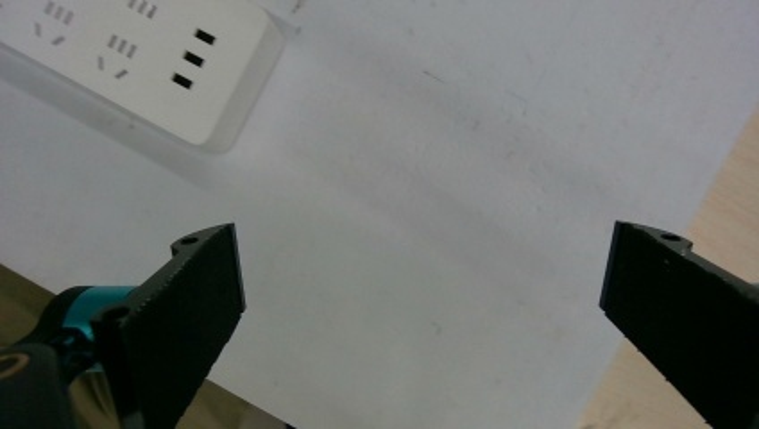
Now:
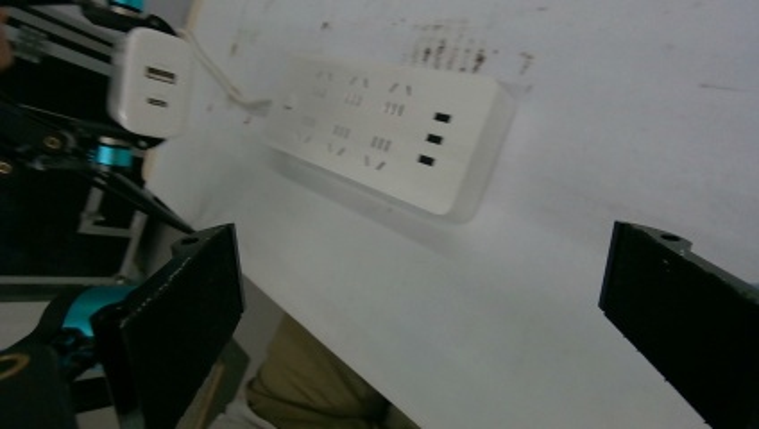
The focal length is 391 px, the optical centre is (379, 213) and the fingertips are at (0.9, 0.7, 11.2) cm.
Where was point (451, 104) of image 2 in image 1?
[217, 24]
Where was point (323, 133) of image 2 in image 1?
[27, 6]
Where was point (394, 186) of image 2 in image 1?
[139, 102]
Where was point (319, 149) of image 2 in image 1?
[21, 28]
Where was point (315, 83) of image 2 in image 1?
out of view
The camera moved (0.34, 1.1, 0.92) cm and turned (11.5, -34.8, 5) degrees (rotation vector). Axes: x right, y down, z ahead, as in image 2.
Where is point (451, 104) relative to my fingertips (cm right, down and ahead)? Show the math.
Same point in image 1: (217, 24)
Lens distortion: small
With the camera's turn undone = (217, 24) rotated by (-11.5, 34.8, -5) degrees = (456, 126)
Disparity in y = 126 − 104 = 22 px
Pixels from centre = 126 − 213 = -87 px
Depth = (focal length × move down − pixels from centre × move ahead) ÷ disparity = (391 × 1.1 − (-87) × 0.92) ÷ 22 = (430.1 − (-80.04)) ÷ 22 = 510.14 ÷ 22 = 23.2 cm
Right of the camera = (x − centre x) × depth ÷ focal length = (451 − 379) × 23.2 ÷ 391 = 4.3 cm
Down from the camera = (y − centre y) × depth ÷ focal length = (104 − 213) × 23.2 ÷ 391 = -6.5 cm
From the fingertips = (right, down, depth) − fingertips = (4.3, -6.5, 23.2) − (0.9, 0.7, 11.2) = (3.4, -7.2, 12.0) cm
If I closed now, would that point be between the fingertips? no
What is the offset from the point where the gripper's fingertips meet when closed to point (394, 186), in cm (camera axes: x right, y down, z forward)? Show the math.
Same point in image 1: (139, 102)
Lens distortion: small
With the camera's turn undone = (139, 102) rotated by (-11.5, 34.8, -5) degrees = (400, 203)
Disparity in y = 203 − 186 = 17 px
Pixels from centre = 203 − 213 = -10 px
Depth = (focal length × move down − pixels from centre × move ahead) ÷ disparity = (391 × 1.1 − (-10) × 0.92) ÷ 17 = (430.1 − (-9.2)) ÷ 17 = 439.3 ÷ 17 = 25.8 cm
Right of the camera = (x − centre x) × depth ÷ focal length = (394 − 379) × 25.8 ÷ 391 = 1.0 cm
Down from the camera = (y − centre y) × depth ÷ focal length = (186 − 213) × 25.8 ÷ 391 = -1.8 cm
From the fingertips = (right, down, depth) − fingertips = (1.0, -1.8, 25.8) − (0.9, 0.7, 11.2) = (0.1, -2.5, 14.6) cm
If I closed now, would that point be between the fingertips? no
